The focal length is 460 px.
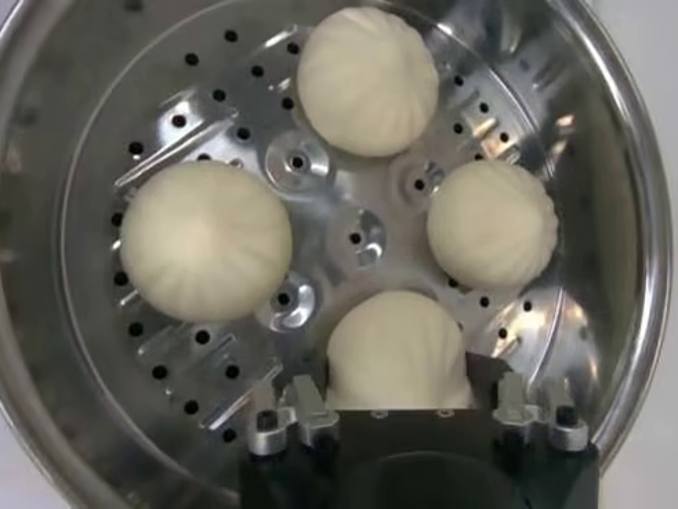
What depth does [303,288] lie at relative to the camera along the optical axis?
247 mm

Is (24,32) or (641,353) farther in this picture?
(641,353)

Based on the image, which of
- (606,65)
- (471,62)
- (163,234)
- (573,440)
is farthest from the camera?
(471,62)

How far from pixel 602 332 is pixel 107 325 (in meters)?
0.254

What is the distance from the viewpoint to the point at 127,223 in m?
0.205

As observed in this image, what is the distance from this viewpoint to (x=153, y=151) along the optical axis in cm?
23.5

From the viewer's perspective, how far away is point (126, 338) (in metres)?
0.223

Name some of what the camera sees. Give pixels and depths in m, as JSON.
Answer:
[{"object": "others", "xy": [206, 239], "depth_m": 0.195}]

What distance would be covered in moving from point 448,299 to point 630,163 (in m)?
0.125

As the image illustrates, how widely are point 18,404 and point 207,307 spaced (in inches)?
2.95

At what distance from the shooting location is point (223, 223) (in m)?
0.198

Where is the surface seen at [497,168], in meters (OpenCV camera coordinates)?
(0.088, -0.048, 0.246)

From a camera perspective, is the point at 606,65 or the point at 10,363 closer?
the point at 10,363

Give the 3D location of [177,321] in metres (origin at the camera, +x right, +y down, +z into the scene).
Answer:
(-0.079, 0.033, 0.231)

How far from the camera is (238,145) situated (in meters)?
0.245

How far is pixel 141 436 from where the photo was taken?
0.693 feet

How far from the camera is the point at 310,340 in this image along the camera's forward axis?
0.804 ft

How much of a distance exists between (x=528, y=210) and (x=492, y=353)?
0.288ft
